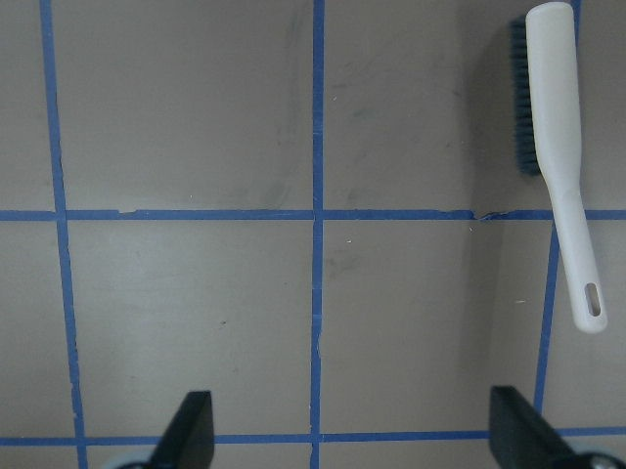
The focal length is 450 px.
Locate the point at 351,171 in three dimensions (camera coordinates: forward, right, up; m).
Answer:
(0.435, 0.032, 0.058)

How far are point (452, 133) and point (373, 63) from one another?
0.329 feet

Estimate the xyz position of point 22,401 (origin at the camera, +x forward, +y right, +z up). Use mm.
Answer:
(464, -307, -176)

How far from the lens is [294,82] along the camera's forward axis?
1.373 ft

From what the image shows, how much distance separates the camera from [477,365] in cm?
47.5

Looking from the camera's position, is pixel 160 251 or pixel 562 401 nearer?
pixel 160 251

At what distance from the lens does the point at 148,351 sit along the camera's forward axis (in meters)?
0.459

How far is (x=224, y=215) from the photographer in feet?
1.435

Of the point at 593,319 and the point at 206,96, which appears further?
the point at 206,96

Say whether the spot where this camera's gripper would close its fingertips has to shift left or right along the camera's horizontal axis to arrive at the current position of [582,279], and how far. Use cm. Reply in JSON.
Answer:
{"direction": "right", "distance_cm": 20.9}

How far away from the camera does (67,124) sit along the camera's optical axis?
418 mm

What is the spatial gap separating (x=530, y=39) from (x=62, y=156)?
1.409ft

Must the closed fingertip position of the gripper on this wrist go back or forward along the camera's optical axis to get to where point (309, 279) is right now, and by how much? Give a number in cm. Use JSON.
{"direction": "forward", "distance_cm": 29.3}

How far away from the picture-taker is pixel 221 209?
0.437m

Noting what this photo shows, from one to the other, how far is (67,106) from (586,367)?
0.582 meters

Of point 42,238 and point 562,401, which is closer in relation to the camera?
point 42,238

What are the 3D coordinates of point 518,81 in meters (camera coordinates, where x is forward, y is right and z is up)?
(0.425, 0.188, 0.141)

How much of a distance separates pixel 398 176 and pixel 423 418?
260 millimetres

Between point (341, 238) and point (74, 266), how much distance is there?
26.3cm

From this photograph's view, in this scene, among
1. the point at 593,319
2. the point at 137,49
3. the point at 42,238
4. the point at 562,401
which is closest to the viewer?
the point at 593,319

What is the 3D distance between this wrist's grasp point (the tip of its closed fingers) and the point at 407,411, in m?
0.357

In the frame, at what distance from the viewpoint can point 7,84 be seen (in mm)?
410

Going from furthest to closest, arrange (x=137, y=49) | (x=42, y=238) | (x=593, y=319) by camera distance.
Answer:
1. (x=42, y=238)
2. (x=137, y=49)
3. (x=593, y=319)

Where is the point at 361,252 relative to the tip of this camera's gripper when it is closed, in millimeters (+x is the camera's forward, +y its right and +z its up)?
(290, 31, 39)

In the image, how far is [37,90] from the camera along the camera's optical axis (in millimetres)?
411

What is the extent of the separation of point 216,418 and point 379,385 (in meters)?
0.174

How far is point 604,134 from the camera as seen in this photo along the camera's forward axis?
1.434ft
